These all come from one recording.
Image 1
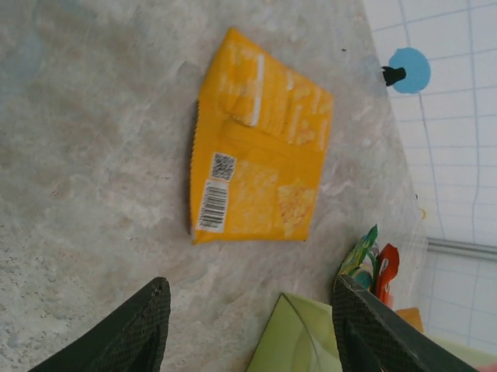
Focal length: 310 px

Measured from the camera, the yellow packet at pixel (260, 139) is 20.1 cm away.
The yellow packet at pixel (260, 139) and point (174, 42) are 7.7 cm apart.
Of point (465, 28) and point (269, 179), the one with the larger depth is point (465, 28).
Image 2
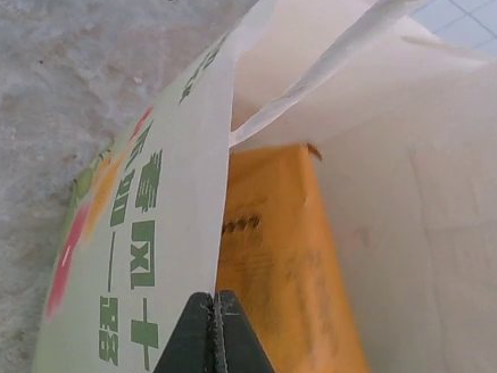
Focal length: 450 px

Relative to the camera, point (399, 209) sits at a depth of 21.6 cm.
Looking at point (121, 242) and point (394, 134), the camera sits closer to point (121, 242).
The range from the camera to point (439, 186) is 20.3 cm.
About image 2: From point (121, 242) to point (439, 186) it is 14.0 cm.
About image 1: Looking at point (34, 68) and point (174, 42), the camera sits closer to point (34, 68).
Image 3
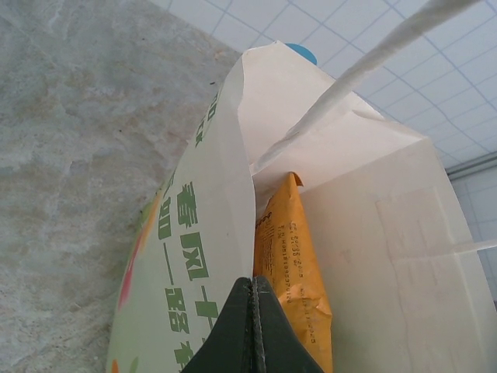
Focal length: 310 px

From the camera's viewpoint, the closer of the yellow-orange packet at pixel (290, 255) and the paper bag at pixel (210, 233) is the paper bag.
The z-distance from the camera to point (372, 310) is 21.1 cm.
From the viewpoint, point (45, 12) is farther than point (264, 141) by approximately 15.6 cm.
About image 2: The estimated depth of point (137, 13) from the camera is 42.6 cm.
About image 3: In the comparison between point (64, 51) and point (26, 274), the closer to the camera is point (26, 274).
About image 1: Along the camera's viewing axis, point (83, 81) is 13.4 cm out.
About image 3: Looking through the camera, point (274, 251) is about 22.7 cm away.
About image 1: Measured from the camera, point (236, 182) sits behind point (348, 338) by 11.3 cm.
